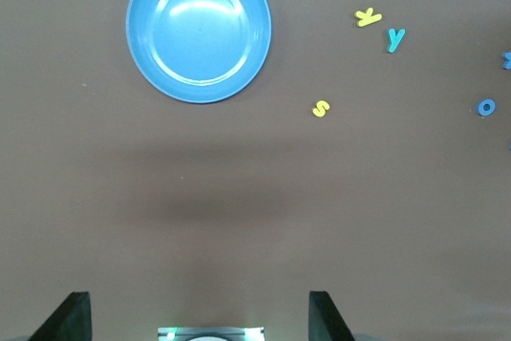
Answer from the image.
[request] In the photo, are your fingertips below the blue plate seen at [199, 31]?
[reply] Yes.
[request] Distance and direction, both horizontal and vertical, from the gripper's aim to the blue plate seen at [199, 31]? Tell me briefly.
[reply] 0.026 m to the left and 0.211 m up.
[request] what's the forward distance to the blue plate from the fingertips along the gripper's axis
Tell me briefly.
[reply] 0.375 m along the approach axis.
